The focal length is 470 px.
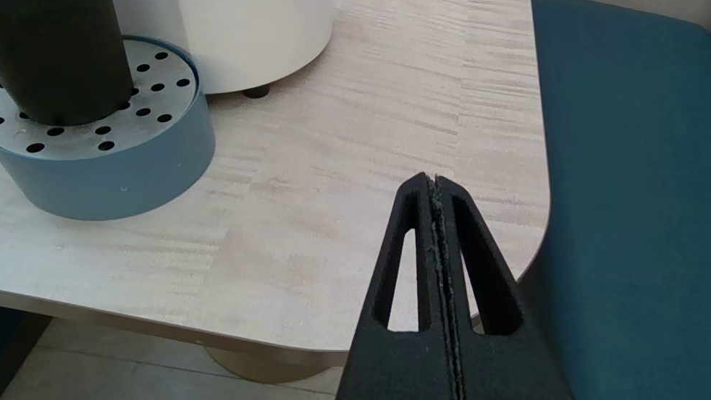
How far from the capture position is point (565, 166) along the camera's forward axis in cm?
73.5

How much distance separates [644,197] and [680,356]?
261 millimetres

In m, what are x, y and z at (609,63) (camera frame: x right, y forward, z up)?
(0.523, 0.930, 0.282)

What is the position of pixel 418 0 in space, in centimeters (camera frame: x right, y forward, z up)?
(6.6, 48.1, 20.5)

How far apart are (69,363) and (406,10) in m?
0.99

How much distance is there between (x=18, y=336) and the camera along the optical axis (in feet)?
3.19

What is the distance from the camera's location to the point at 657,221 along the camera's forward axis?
0.66 m

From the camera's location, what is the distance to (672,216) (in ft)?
2.19

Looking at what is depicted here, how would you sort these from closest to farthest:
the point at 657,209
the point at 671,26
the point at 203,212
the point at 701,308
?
the point at 203,212 → the point at 701,308 → the point at 657,209 → the point at 671,26

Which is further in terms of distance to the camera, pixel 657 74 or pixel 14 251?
pixel 657 74

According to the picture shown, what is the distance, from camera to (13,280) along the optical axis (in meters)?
0.26

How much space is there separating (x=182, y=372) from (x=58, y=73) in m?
0.87

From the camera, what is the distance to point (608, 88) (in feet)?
2.87

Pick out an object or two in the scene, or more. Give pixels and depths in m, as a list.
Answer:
- blue seat (682, 238): 0.641 m

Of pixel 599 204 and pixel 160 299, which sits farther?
pixel 599 204

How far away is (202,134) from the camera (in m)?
0.30

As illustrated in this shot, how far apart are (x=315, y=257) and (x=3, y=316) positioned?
3.211 ft

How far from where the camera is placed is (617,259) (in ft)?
2.02
